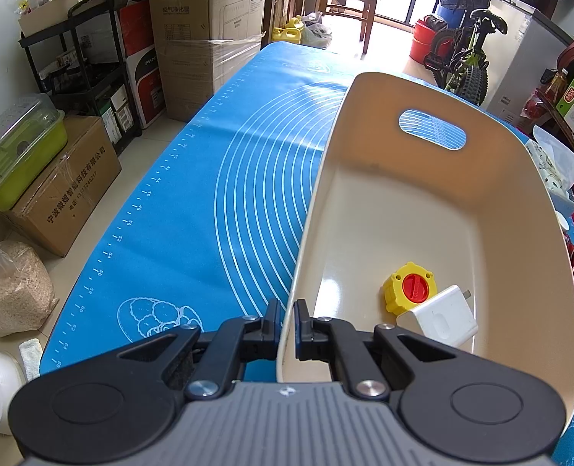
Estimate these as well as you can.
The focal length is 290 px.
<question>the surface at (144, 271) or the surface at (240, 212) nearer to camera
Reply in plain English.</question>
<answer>That's the surface at (144, 271).</answer>
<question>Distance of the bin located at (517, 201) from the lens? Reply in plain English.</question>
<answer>That's 8.6 inches.</answer>
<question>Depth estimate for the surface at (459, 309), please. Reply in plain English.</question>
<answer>Around 7.0 inches.</answer>
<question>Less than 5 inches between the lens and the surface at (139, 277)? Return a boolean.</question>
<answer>false</answer>
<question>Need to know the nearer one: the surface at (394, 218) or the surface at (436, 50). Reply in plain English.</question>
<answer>I'd say the surface at (394, 218).</answer>
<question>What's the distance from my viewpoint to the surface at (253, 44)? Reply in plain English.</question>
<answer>Depth: 37.9 inches.</answer>
